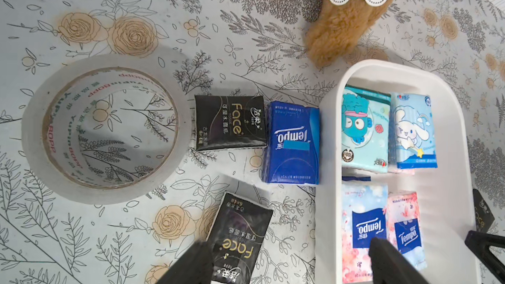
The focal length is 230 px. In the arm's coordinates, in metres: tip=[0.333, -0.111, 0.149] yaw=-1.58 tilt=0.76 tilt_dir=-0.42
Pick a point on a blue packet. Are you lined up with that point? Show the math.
Blue packet: pixel (293, 150)
Spot straight below the gripper: (237, 209)
Gap right in the picture ≈ 0.049 m
Gap up in the picture ≈ 0.048 m
Picture right, in the arm's axes = (cos(yaw), sin(yaw)) = (cos(-1.58), sin(-1.58)) = (-0.009, -1.000)
Picture up, in the arm's axes = (-sin(yaw), cos(yaw)) = (1.000, -0.009)
Move = gap right · picture right + gap up · picture up = 0.049 · (-0.009, -1.000) + 0.048 · (1.000, -0.009) = (0.048, -0.049) m
Goal = tip + move = (0.333, -0.111) + (0.048, -0.049) = (0.381, -0.160) m
Length of the move = √(0.048² + (-0.049)²) = 0.069 m
Lined up (within 0.02 m)? 0.069 ≥ 0.02, so no
